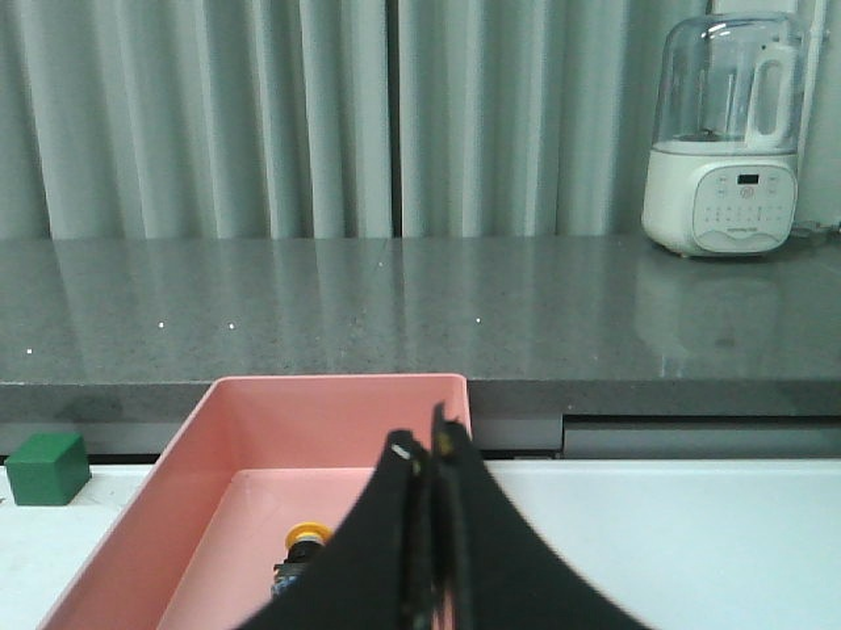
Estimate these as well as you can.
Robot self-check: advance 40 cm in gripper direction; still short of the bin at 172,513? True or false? False
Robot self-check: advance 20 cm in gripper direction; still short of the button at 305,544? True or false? True
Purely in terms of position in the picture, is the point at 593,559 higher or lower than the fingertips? Lower
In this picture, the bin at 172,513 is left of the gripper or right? Left!
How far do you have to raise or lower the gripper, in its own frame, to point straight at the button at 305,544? Down by 27.4 cm
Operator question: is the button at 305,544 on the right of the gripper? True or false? False
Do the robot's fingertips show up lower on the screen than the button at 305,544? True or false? False
